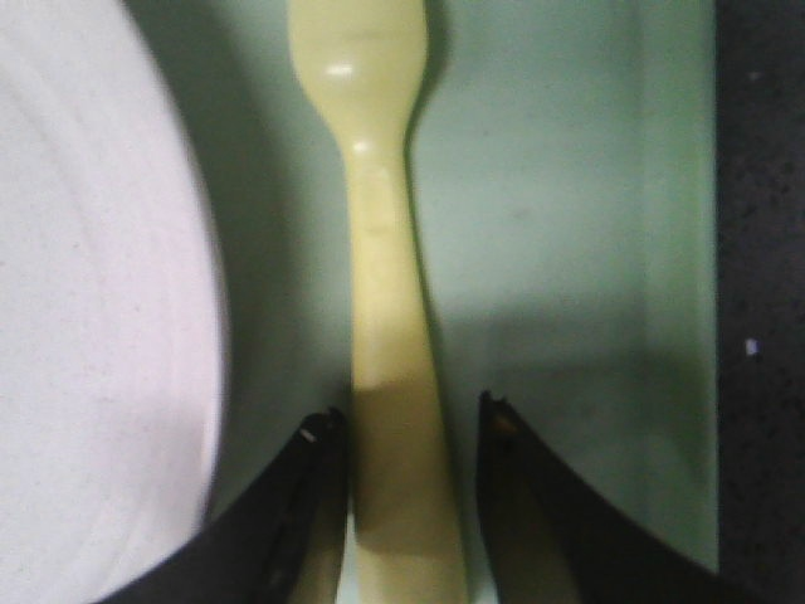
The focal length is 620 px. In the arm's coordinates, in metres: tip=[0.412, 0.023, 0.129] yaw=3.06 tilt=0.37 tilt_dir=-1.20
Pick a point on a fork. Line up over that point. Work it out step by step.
Fork: at (359, 50)
Where the gripper would land: (414, 456)
Offset right in the image ≈ -0.009 m
Offset up in the image ≈ 0.076 m
Image right, in the arm's axes = (cos(yaw), sin(yaw)) = (cos(3.06), sin(3.06)) = (-0.997, 0.082)
Image up, in the arm's axes = (-sin(yaw), cos(yaw)) = (-0.082, -0.997)
Move = offset right · image right + offset up · image up = -0.009 · (-0.997, 0.082) + 0.076 · (-0.082, -0.997) = (0.003, -0.077) m
Goal = tip + move = (0.412, 0.023) + (0.003, -0.077) = (0.415, -0.054) m
Length of the move = √(0.003² + (-0.077)²) = 0.077 m
Already lined up (within 0.02 m)? 0.077 ≥ 0.02, so no
